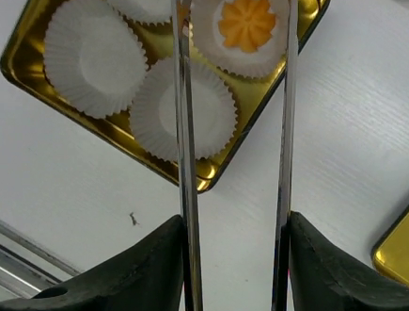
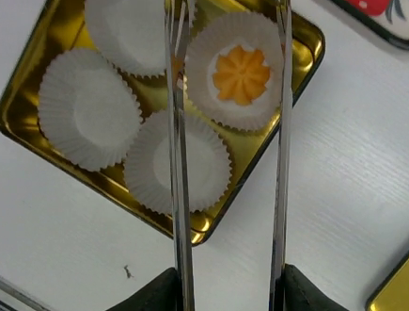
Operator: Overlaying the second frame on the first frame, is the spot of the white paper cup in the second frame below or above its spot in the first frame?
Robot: Below
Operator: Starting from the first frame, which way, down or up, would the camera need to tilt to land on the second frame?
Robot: Up
